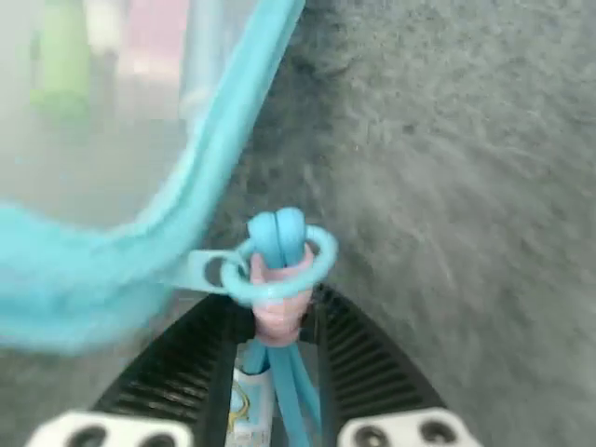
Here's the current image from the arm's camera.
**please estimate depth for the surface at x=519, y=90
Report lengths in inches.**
Approximately 7.3 inches.

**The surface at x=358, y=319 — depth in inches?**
Approximately 4.3 inches.

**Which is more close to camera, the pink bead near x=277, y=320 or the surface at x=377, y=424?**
The surface at x=377, y=424.

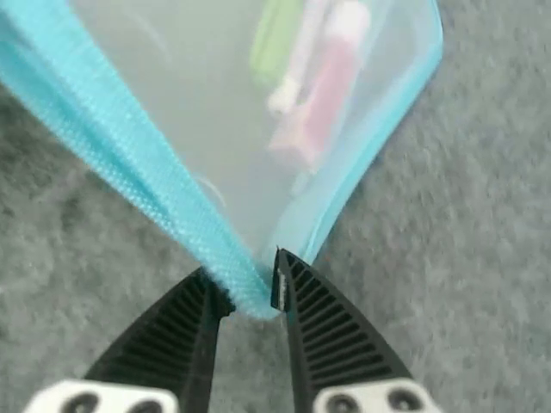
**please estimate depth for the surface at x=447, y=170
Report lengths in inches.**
Approximately 8.9 inches.

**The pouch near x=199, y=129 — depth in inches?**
Approximately 6.7 inches.

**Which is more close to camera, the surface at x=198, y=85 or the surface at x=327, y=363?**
The surface at x=327, y=363.

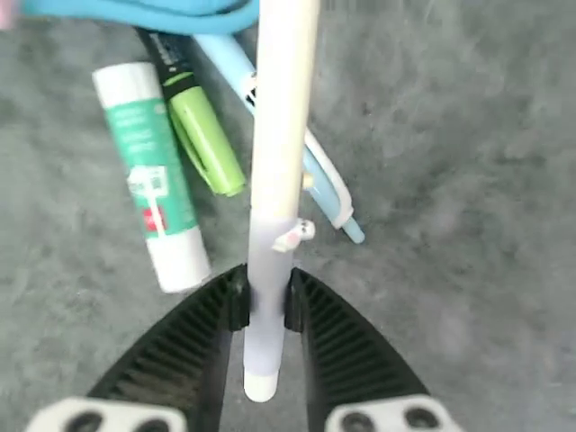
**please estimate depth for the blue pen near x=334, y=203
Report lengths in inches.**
Approximately 6.4 inches.

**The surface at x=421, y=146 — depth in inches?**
Approximately 6.4 inches.

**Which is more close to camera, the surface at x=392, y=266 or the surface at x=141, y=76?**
The surface at x=141, y=76.

